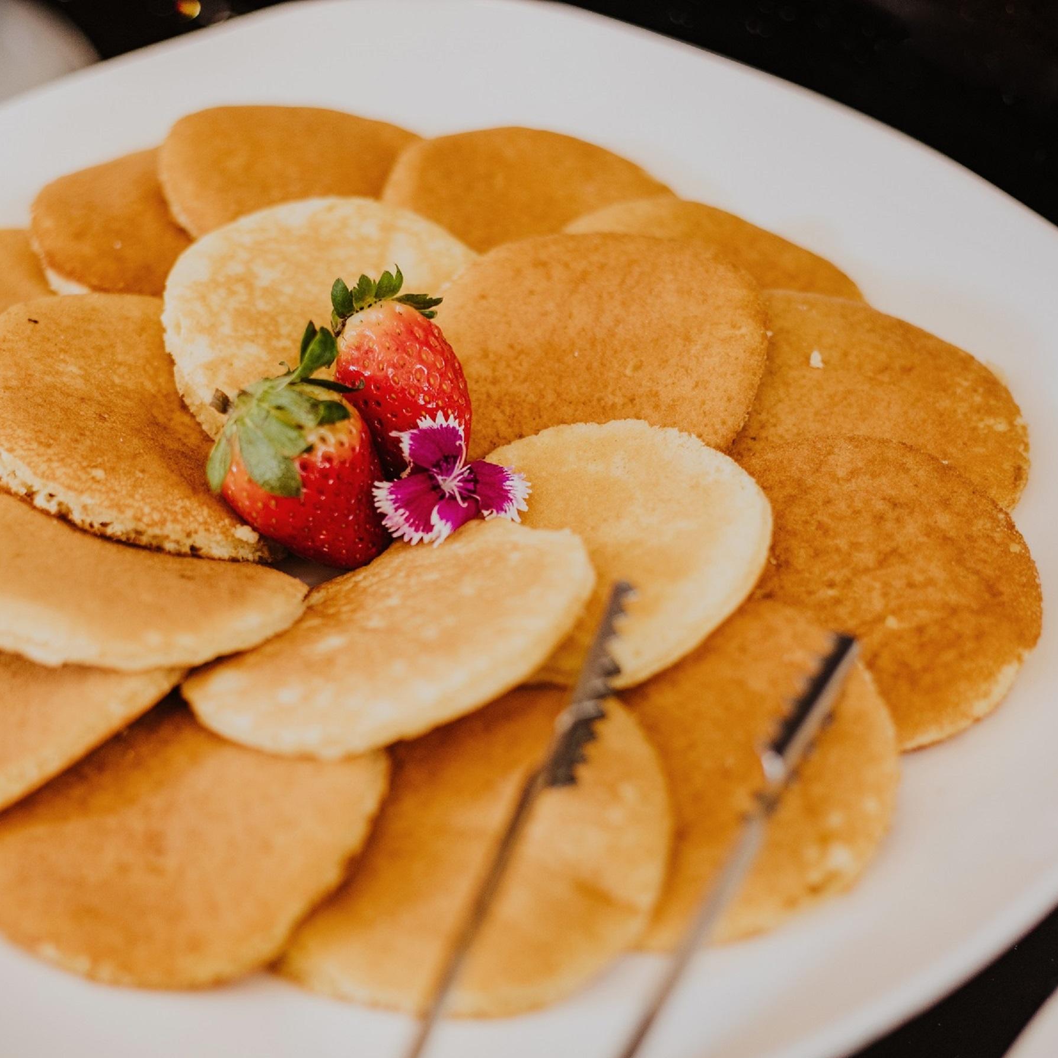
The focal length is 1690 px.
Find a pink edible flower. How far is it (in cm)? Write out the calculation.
Position in the image: (445, 484)
Opposite edges: (374, 486), (527, 483)
Size in the image = sqrt((527 - 374)**2 + (486 - 483)**2) = 153 px
Physical size ~ 3.3 cm
Distance from the camera = focal length * physical size / size in the image = 1690 * 3.3 / 153 = 36.5 cm
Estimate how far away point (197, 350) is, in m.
0.398
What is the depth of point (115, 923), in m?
0.309
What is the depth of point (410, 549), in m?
0.371
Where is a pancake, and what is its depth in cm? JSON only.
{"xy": [171, 855], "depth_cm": 31.6}
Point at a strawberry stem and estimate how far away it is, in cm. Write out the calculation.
Position in the image: (374, 296)
Opposite edges: (331, 301), (440, 298)
Size in the image = sqrt((440 - 331)**2 + (301 - 298)**2) = 109 px
Physical size ~ 2.5 cm
Distance from the camera = focal length * physical size / size in the image = 1690 * 2.5 / 109 = 38.8 cm
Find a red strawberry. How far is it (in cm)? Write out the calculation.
Position in the image: (301, 463)
Opposite edges: (274, 378), (337, 566)
Size in the image = sqrt((337 - 274)**2 + (566 - 378)**2) = 198 px
Physical size ~ 4.2 cm
Distance from the camera = focal length * physical size / size in the image = 1690 * 4.2 / 198 = 35.8 cm
